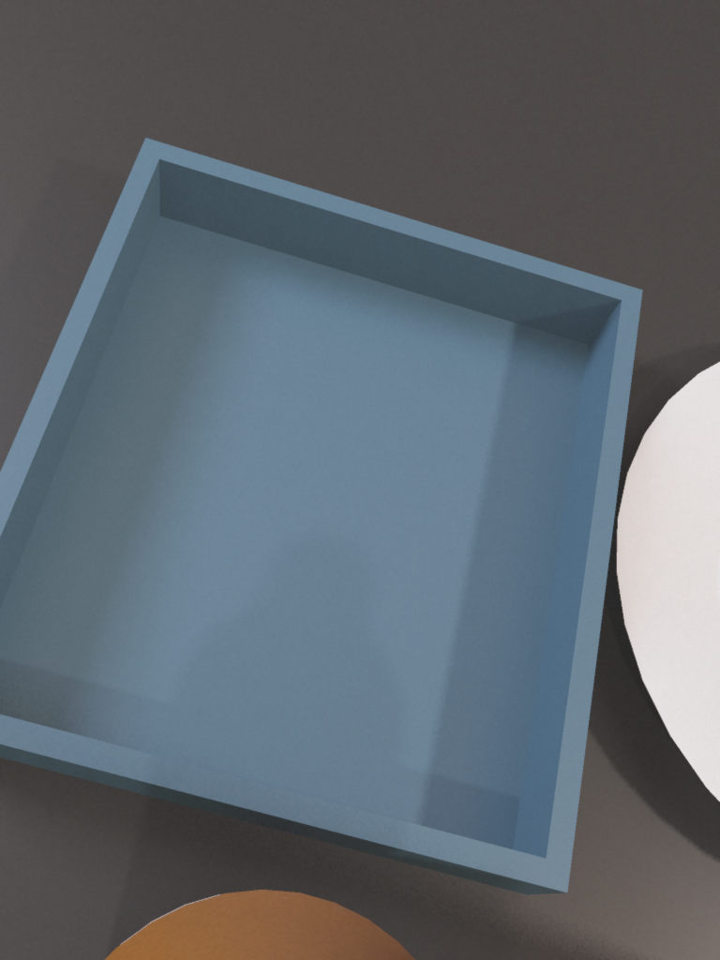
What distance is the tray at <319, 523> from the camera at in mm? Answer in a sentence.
From where the picture was taken, the tray at <319, 523> is about 305 millimetres away.

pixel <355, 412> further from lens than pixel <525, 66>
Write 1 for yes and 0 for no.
0

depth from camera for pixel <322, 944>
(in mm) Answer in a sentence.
From the viewpoint of this photo, pixel <322, 944> is 130 millimetres away.

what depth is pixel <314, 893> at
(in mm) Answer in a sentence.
Pixel <314, 893> sits 265 millimetres from the camera.

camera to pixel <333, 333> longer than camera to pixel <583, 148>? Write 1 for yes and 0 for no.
0

